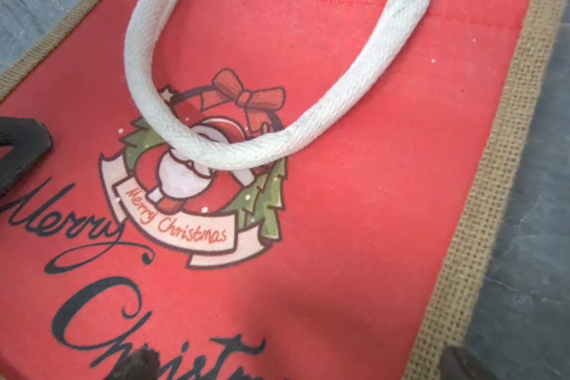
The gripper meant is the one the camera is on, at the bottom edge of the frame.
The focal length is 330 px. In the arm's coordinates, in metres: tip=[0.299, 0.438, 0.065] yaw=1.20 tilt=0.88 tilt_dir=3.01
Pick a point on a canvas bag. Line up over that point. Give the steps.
Canvas bag: pixel (288, 258)
Spot straight below the gripper: (328, 353)
Offset right in the image: about -0.016 m
Offset up in the image: about 0.036 m
Image right, in the arm's axes = (cos(yaw), sin(yaw)) = (cos(1.20), sin(1.20)) = (0.362, 0.932)
Image up, in the arm's axes = (-sin(yaw), cos(yaw)) = (-0.932, 0.362)
Move = offset right * image right + offset up * image up = -0.016 * (0.362, 0.932) + 0.036 * (-0.932, 0.362) = (-0.039, -0.002) m
Target = tip + move = (0.299, 0.438) + (-0.039, -0.002) = (0.260, 0.436) m
Distance to move = sqrt((-0.039)^2 + (-0.002)^2) = 0.039 m
Lined up already (within 0.02 m)? 0.039 >= 0.02, so no
